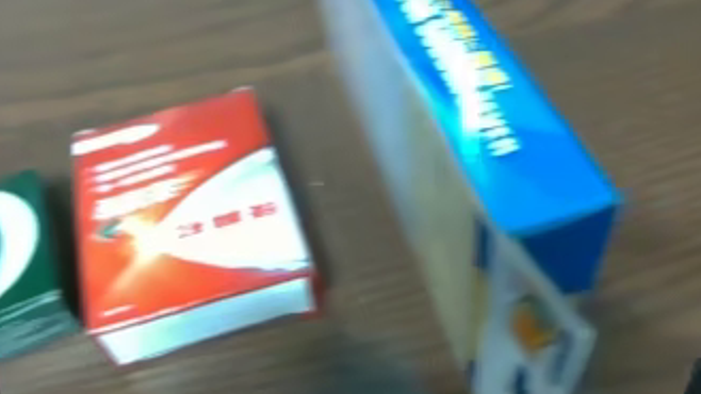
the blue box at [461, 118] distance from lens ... 155 mm
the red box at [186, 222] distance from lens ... 233 mm
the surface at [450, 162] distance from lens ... 156 mm
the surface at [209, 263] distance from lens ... 223 mm
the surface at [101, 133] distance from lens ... 260 mm
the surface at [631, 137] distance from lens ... 276 mm
